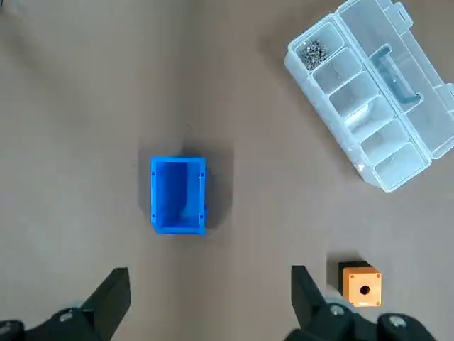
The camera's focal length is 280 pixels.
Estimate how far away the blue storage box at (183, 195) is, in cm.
59.1
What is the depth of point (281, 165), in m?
0.64
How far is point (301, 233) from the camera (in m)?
0.66
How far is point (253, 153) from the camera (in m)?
0.64
